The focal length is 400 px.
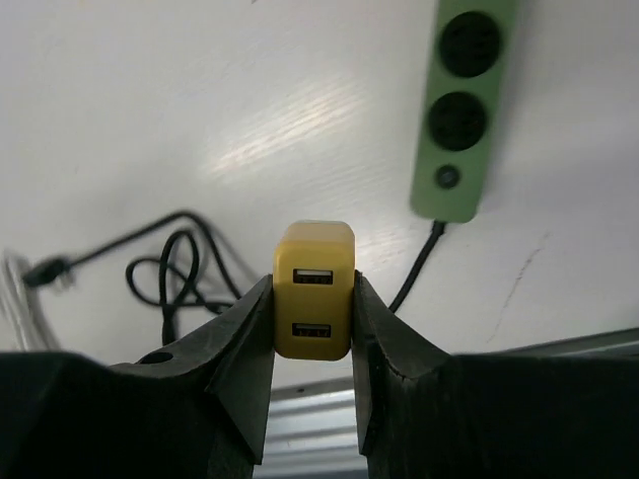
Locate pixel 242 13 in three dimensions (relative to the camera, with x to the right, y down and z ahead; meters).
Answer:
(-0.058, -0.171, 0.299)

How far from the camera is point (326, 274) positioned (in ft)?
0.405

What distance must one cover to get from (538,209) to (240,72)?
0.245 m

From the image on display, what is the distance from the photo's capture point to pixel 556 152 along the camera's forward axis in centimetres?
25.9

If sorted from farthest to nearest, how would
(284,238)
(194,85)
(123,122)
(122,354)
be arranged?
(122,354), (123,122), (194,85), (284,238)

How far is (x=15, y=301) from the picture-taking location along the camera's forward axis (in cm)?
49.5

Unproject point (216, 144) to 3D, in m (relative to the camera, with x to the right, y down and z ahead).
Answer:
(-0.087, -0.081, 0.340)

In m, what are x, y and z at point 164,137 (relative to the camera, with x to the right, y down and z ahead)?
(-0.137, -0.091, 0.355)

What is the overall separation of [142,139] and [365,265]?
0.759 feet

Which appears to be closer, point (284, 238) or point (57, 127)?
point (284, 238)

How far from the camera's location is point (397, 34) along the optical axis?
26.9cm

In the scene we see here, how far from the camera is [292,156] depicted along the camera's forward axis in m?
0.321

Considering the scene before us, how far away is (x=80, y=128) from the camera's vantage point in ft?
1.253

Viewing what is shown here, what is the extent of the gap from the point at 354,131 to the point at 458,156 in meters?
0.083

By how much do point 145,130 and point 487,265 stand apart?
1.026 feet

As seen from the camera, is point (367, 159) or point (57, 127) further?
point (57, 127)

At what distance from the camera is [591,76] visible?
240mm

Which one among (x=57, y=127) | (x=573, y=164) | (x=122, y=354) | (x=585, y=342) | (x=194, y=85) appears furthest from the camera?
(x=122, y=354)

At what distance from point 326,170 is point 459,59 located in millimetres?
125

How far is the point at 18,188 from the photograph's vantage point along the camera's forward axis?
43.4cm

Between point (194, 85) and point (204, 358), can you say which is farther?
point (194, 85)

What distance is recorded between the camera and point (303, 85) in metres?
0.301

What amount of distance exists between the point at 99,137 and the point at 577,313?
43.5cm
